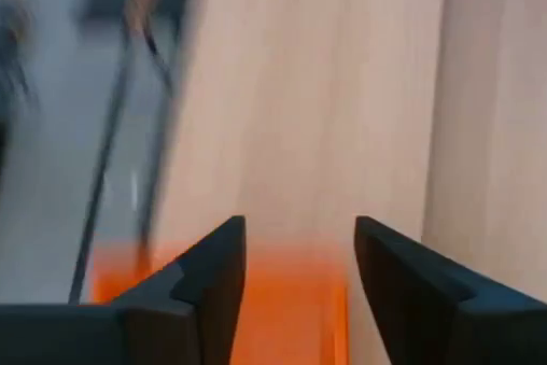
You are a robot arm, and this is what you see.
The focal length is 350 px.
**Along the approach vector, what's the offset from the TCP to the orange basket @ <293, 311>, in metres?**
The orange basket @ <293, 311>: 0.087 metres.

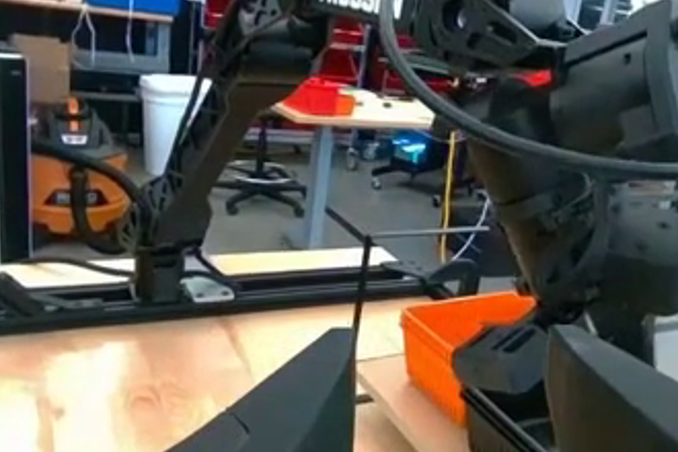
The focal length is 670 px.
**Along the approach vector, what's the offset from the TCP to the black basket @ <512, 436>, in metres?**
The black basket @ <512, 436>: 0.296 metres.

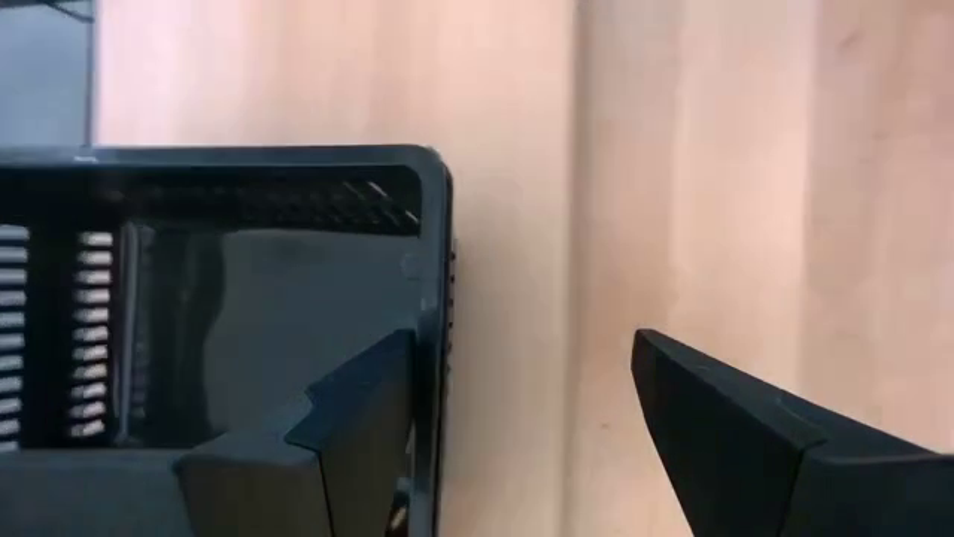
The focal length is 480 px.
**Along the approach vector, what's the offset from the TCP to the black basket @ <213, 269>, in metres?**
The black basket @ <213, 269>: 0.079 metres.

